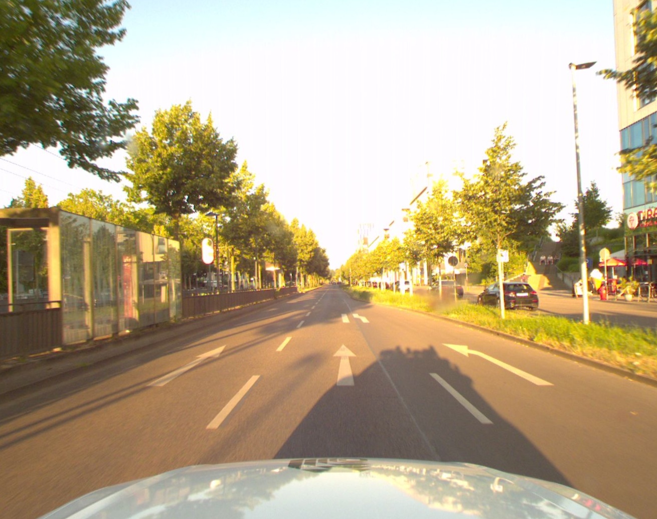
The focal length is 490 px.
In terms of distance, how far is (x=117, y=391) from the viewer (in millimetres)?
7054

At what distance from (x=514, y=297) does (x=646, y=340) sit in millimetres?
12601

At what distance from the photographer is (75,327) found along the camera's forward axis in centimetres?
990

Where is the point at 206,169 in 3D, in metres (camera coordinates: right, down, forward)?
(-4.23, -3.03, 16.81)

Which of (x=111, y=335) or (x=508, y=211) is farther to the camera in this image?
(x=508, y=211)

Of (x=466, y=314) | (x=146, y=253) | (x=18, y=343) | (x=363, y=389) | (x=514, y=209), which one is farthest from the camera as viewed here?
(x=466, y=314)

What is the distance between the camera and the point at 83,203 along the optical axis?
58.2 meters

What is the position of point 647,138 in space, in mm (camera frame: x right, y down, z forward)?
(6033, -2251, 9386)

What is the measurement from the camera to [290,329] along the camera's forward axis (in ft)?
54.7

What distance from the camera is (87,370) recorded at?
8.48 meters

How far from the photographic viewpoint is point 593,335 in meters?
10.6

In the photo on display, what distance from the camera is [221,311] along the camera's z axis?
72.6ft

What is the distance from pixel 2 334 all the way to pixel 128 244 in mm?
5459

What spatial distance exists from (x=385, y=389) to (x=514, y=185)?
12.7 metres

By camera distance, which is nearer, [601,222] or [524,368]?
[524,368]

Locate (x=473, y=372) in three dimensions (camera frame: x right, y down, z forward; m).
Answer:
(2.48, 1.92, 8.36)

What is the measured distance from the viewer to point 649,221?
2949 cm

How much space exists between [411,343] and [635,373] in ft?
18.1

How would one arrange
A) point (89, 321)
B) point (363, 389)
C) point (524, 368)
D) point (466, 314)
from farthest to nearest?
point (466, 314)
point (89, 321)
point (524, 368)
point (363, 389)

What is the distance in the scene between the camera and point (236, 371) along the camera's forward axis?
8587 millimetres

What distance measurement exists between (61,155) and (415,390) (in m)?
7.31

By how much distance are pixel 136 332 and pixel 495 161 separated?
45.0 ft

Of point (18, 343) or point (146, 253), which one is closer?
point (18, 343)
